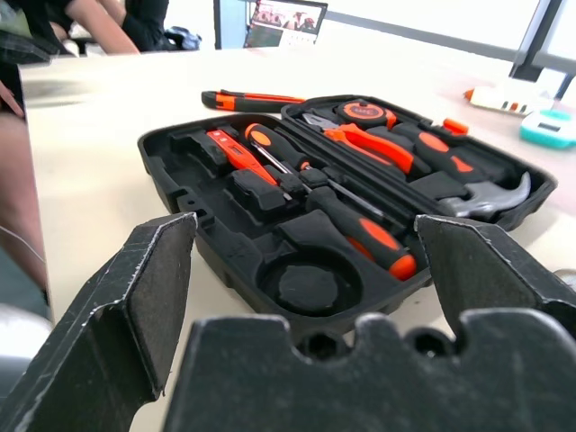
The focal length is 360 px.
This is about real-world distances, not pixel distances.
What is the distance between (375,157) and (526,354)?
10.69 inches

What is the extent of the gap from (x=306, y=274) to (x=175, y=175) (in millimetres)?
155

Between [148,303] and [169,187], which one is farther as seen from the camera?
[169,187]

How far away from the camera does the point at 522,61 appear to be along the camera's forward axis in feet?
2.518

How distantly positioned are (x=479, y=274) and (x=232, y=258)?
153 millimetres

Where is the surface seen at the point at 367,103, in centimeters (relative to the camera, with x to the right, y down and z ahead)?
(10.0, -13.1, 41.7)

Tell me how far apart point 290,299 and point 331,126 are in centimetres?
22.5

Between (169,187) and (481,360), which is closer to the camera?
(481,360)

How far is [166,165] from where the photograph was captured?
0.309 metres

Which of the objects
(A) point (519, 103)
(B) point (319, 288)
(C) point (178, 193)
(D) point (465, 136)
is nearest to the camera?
(B) point (319, 288)

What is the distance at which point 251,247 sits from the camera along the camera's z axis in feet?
0.707

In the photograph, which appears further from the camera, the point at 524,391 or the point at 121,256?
the point at 121,256

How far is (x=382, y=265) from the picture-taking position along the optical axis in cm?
21.4

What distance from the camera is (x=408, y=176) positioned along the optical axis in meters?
0.320

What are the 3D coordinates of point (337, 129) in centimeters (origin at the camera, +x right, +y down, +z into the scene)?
(5.4, -8.6, 35.4)

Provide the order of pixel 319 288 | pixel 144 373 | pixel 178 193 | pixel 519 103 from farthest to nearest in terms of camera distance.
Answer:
1. pixel 519 103
2. pixel 178 193
3. pixel 319 288
4. pixel 144 373

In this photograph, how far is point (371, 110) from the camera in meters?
0.404

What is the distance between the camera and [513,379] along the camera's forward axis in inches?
1.69

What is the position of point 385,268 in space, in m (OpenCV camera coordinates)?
(0.062, 0.032, 0.212)

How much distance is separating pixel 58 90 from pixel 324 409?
568mm

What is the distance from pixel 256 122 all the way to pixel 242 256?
197 millimetres

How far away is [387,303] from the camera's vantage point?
0.188 meters

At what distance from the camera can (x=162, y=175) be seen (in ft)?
0.863
